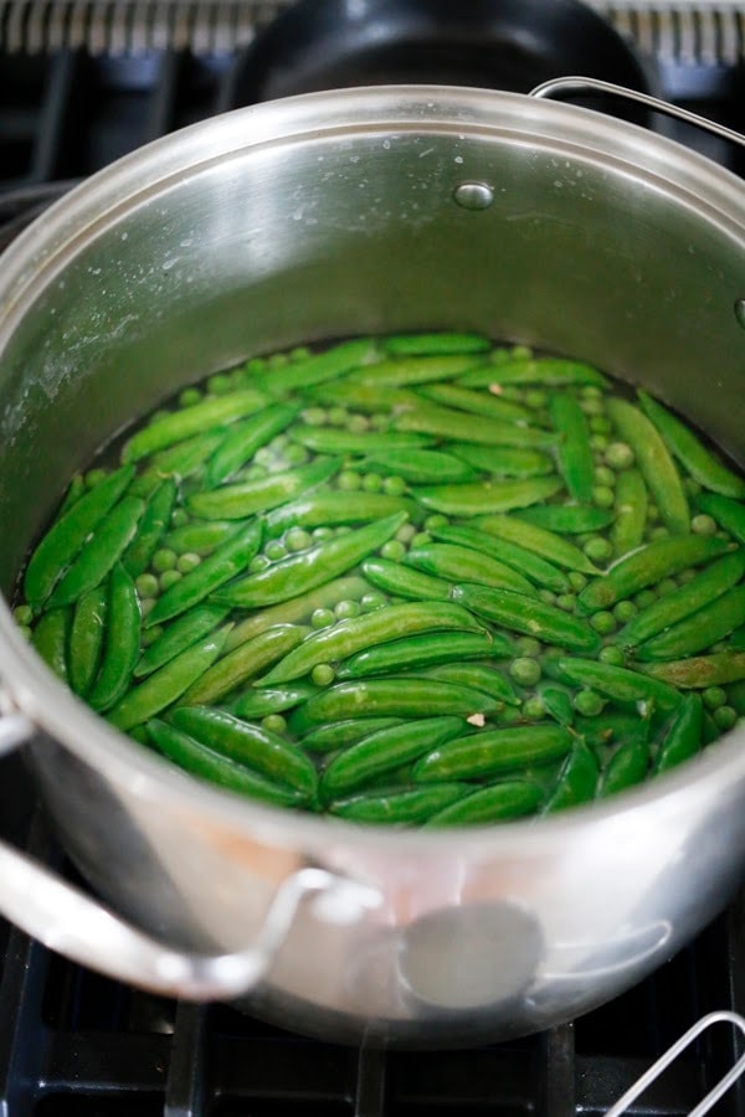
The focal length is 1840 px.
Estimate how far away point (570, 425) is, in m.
0.685
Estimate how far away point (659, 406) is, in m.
0.694
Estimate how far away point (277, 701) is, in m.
0.617
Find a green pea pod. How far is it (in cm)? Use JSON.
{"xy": [371, 636], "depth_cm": 62.7}
